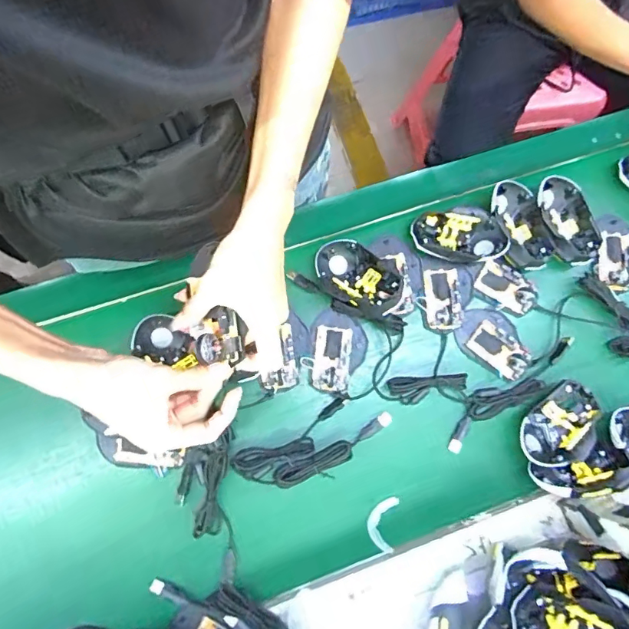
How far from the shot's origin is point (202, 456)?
0.546 m

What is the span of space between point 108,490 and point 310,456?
25.1cm

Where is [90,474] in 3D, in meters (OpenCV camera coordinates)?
(-0.267, 0.191, 0.539)

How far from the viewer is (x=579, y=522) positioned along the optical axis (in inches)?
20.56

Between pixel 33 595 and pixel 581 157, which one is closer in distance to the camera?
pixel 33 595

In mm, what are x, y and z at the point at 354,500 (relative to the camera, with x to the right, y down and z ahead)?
(49, 229, 555)

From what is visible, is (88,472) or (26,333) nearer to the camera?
(26,333)

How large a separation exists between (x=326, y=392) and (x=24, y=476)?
14.77 inches

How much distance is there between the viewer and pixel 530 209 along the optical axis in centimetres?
61.0

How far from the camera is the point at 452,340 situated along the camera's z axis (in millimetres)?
598

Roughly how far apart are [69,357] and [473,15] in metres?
0.939

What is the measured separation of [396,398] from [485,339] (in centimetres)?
14.2

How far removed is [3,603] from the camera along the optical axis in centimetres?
50.3

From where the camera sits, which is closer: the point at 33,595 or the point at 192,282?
the point at 192,282

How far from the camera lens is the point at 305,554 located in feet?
1.774

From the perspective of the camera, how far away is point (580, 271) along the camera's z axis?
0.620m

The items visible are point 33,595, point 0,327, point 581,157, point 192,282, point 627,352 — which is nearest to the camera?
point 0,327

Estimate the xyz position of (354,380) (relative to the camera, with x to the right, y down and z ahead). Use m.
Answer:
(0.052, 0.085, 0.584)

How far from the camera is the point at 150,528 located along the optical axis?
562mm

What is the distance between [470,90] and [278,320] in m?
0.709

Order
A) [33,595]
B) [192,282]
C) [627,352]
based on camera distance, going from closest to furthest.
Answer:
1. [192,282]
2. [33,595]
3. [627,352]

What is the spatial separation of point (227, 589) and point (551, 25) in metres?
0.970

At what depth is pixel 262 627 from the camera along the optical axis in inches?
19.94
